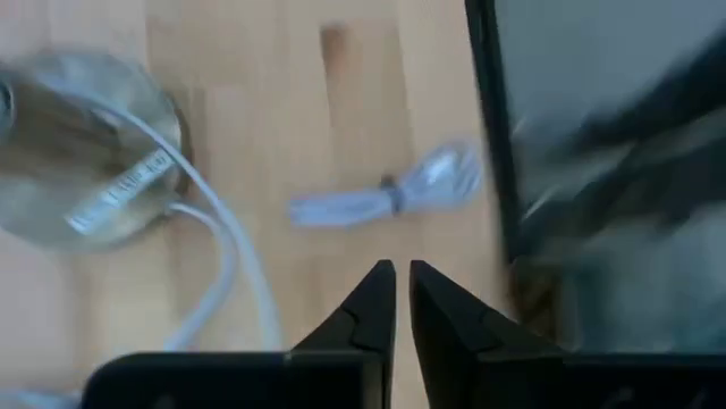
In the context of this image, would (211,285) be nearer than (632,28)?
Yes

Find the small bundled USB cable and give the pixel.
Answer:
(390,195)

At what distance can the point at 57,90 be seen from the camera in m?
0.17

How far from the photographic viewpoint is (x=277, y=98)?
0.659ft

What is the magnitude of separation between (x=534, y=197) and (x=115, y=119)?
0.737ft

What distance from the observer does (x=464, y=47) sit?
0.709 ft

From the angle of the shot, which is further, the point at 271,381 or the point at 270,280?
the point at 270,280

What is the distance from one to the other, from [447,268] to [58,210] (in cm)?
19.4

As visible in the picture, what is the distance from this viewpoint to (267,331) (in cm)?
19.1

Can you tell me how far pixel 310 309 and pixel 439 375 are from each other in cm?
12.7

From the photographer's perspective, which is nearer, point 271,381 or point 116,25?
point 271,381

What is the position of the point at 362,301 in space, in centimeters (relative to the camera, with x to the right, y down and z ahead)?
(-0.1, 2.0, 7.8)

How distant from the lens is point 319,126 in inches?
7.97

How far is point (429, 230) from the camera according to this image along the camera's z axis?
205 millimetres

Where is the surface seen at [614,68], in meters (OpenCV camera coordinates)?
(0.154, -0.086, 0.226)

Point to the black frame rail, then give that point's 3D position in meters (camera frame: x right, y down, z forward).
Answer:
(490, 125), at (0.073, -0.048, 0.214)

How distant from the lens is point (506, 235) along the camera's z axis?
8.25 inches

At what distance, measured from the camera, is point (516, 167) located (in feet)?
0.70

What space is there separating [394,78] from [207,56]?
10.3cm
